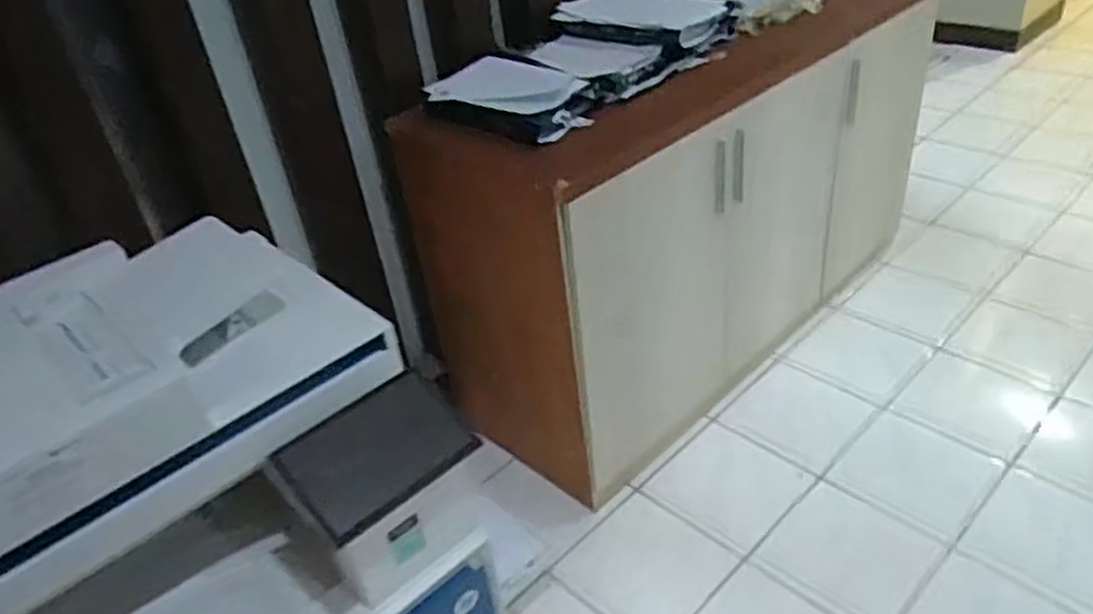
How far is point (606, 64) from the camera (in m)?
1.740
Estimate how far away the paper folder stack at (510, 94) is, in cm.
167.2
